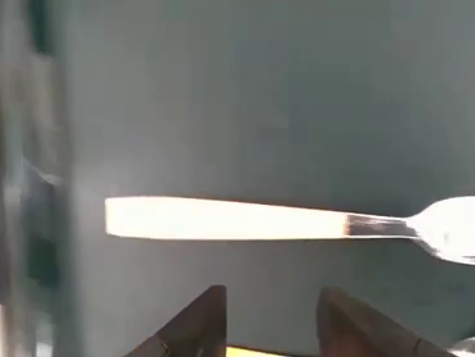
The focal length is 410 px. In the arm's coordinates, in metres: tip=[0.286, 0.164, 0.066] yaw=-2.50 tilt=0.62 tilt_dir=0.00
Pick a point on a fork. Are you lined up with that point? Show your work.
Fork: at (466, 229)
Going straight down, the gripper lands at: (341, 279)
Offset right in the picture ~ 0.044 m
Offset up in the picture ~ 0.019 m
Picture right, in the arm's axes = (cos(yaw), sin(yaw)) = (cos(-2.50), sin(-2.50)) = (-0.801, -0.598)
Picture up, in the arm's axes = (-sin(yaw), cos(yaw)) = (0.598, -0.801)
Move = offset right * picture right + offset up * picture up = 0.044 * (-0.801, -0.598) + 0.019 * (0.598, -0.801) = (-0.024, -0.042) m
New position = tip + move = (0.286, 0.164) + (-0.024, -0.042) = (0.262, 0.122) m
Distance to move = sqrt((-0.024)**2 + (-0.042)**2) = 0.048 m
Lined up (within 0.02 m)? 0.048 >= 0.02, so no
